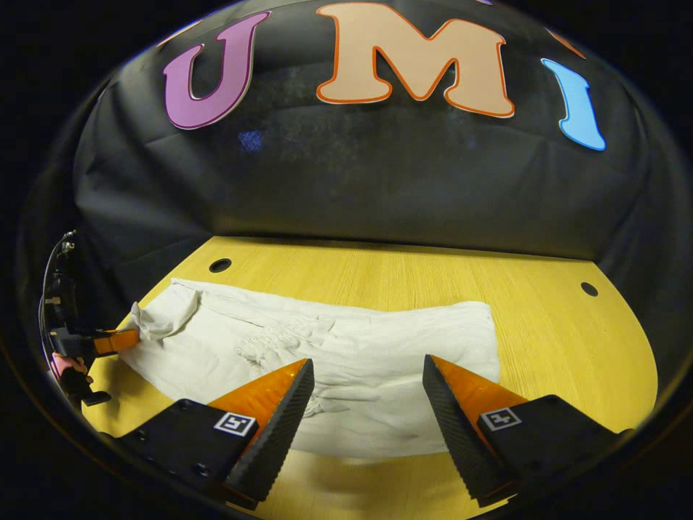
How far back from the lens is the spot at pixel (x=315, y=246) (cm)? 54.4
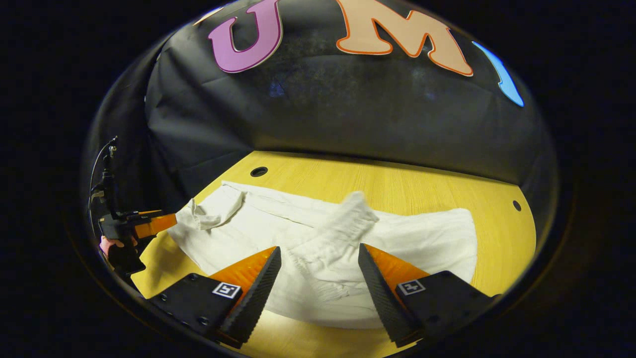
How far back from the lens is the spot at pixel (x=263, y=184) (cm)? 42.0
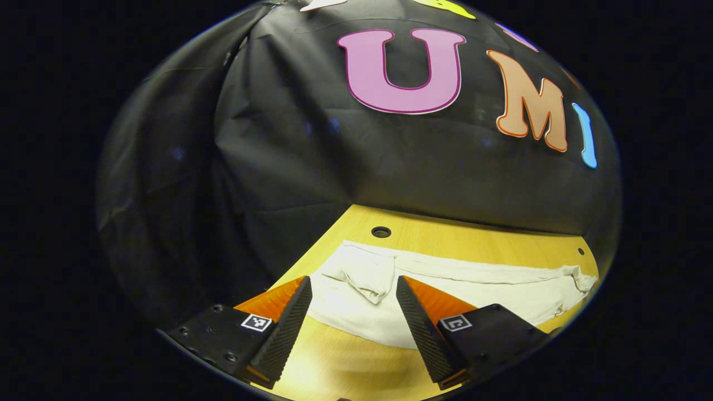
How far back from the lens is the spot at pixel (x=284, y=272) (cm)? 64.6
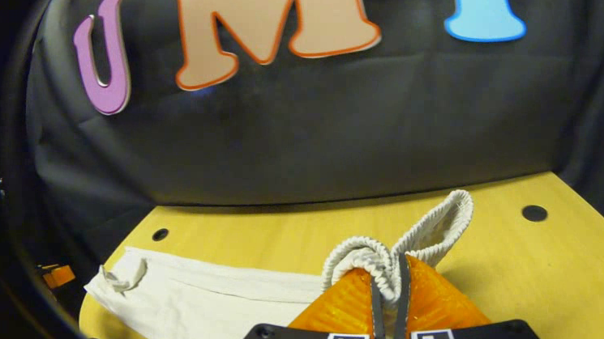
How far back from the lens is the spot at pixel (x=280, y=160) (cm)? 52.6
